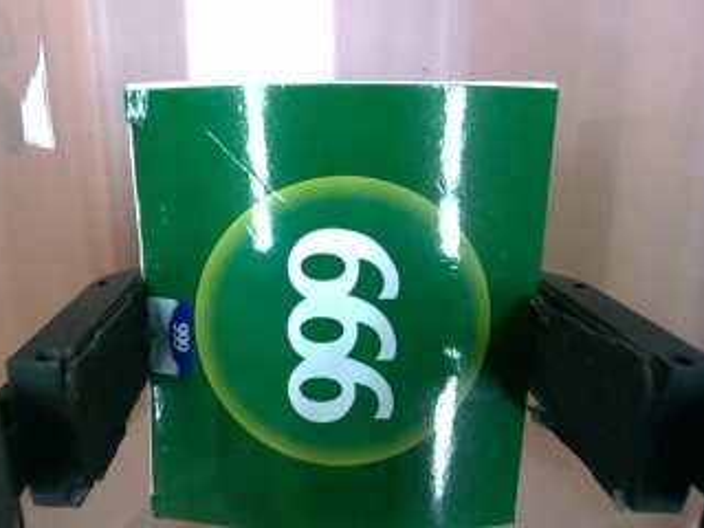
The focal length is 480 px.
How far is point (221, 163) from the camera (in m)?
0.07
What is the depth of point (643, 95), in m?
0.20
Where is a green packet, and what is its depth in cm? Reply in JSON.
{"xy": [344, 199], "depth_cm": 7.3}
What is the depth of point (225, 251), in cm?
7.6
